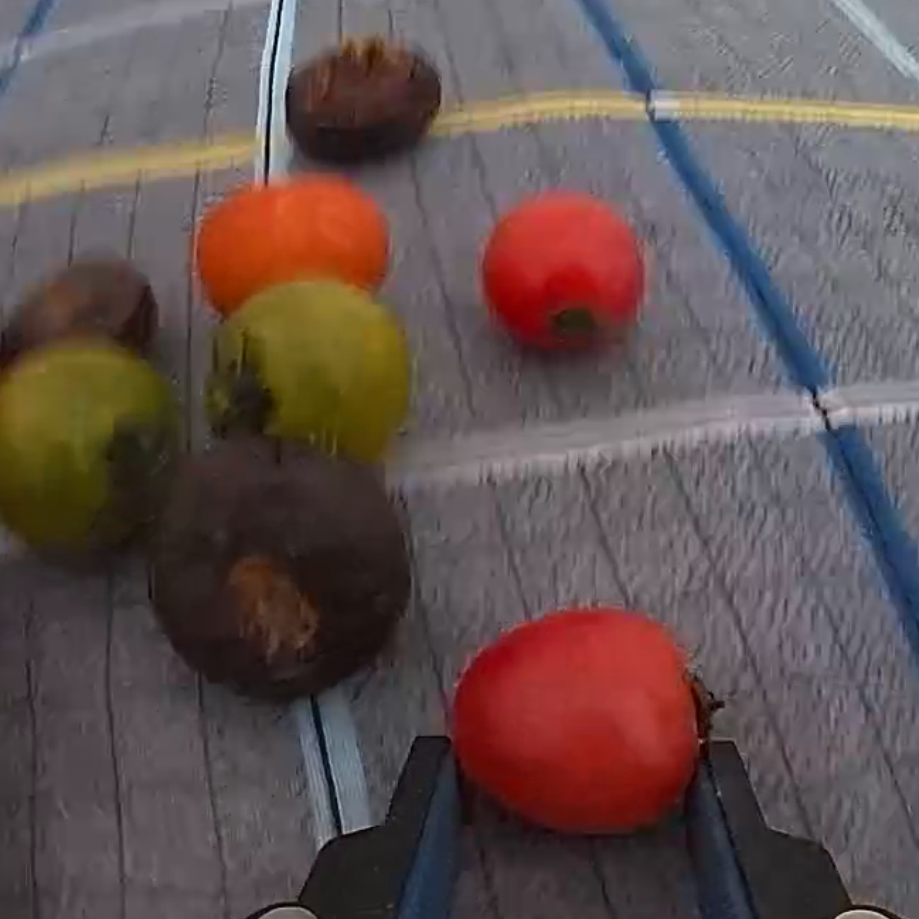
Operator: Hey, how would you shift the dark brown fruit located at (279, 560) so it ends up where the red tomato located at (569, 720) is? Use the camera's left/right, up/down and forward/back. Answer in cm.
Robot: right: 3.9; down: 2.0; back: 0.6
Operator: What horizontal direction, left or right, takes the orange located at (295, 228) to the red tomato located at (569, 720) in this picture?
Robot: right
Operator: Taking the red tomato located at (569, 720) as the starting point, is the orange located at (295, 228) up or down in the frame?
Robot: up
